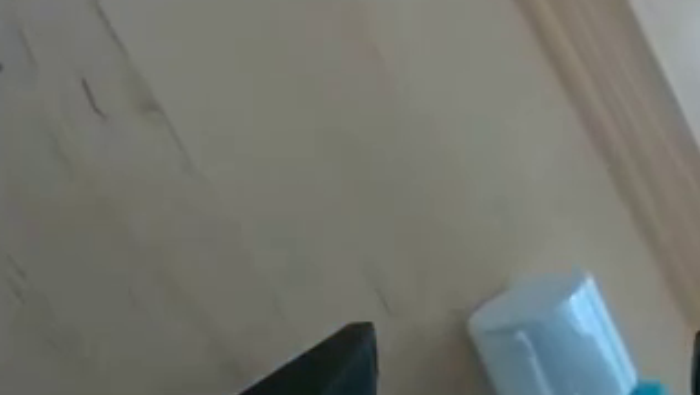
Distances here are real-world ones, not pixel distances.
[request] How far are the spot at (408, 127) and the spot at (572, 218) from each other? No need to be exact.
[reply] 36 millimetres
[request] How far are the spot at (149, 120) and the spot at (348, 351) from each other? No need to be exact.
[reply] 49 millimetres
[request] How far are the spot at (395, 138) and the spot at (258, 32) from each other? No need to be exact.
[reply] 28 millimetres
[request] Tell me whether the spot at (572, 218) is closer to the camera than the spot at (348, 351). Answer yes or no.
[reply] no
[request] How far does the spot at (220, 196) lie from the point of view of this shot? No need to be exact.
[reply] 118 millimetres
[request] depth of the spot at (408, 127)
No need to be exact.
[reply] 125 millimetres
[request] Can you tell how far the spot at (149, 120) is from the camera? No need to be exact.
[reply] 117 millimetres
